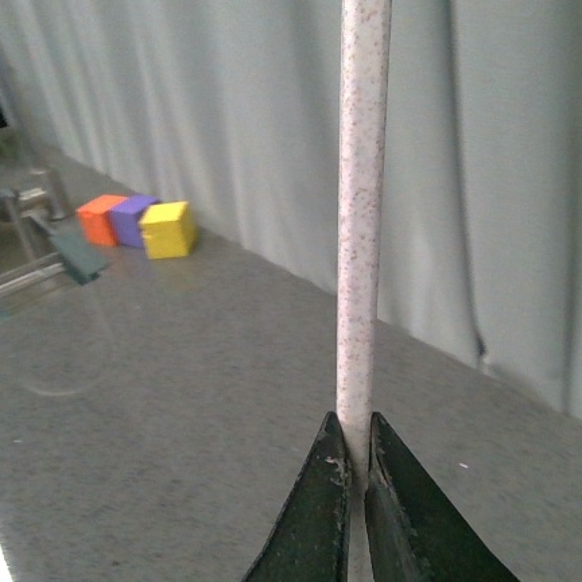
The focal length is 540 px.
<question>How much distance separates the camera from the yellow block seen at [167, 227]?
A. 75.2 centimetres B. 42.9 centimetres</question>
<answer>A. 75.2 centimetres</answer>
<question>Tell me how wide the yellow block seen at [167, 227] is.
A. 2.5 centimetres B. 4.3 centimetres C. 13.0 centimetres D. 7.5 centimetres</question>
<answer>D. 7.5 centimetres</answer>
